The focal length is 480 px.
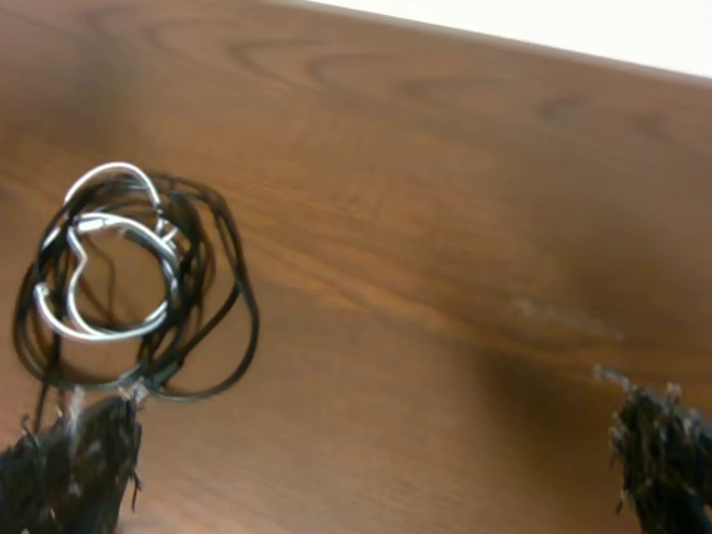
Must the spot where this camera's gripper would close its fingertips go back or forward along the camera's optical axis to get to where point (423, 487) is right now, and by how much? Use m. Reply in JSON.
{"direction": "forward", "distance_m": 0.212}

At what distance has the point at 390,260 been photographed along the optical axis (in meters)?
0.389

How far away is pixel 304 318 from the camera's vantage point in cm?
36.8

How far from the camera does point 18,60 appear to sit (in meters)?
0.534

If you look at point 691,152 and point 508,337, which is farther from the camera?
point 691,152

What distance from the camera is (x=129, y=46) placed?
1.762 ft

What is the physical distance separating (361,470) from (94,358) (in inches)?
8.44

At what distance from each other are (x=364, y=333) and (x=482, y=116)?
0.248 meters

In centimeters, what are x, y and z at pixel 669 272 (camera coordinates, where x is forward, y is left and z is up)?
(37.1, -24.7, -0.4)

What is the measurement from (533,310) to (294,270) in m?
0.188

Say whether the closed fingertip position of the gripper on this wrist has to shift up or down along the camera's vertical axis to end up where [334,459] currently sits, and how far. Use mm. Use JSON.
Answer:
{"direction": "down", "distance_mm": 92}

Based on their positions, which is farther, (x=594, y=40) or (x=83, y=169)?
(x=594, y=40)

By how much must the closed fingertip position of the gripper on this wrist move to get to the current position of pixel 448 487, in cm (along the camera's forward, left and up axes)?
(21.1, -5.8, -10.7)

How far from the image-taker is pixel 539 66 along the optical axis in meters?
0.491

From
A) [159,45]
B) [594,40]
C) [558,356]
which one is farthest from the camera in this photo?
[159,45]

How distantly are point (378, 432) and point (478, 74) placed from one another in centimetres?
36.7

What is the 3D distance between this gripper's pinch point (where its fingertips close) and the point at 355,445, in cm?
24.2

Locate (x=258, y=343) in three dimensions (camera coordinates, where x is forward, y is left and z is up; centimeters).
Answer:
(36.1, 7.2, -5.7)

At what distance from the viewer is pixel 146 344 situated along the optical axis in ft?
1.189

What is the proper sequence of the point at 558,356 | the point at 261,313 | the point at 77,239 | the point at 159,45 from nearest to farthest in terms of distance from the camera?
the point at 558,356
the point at 261,313
the point at 77,239
the point at 159,45

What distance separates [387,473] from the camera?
312 mm

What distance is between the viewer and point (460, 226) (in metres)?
0.401

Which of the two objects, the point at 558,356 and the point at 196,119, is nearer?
the point at 558,356

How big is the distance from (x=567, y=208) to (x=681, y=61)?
0.221m

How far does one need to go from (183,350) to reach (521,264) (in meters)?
0.267

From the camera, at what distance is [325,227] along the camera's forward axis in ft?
1.336

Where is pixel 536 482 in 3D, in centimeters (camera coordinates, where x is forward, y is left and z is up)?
(30.4, -11.5, -13.8)
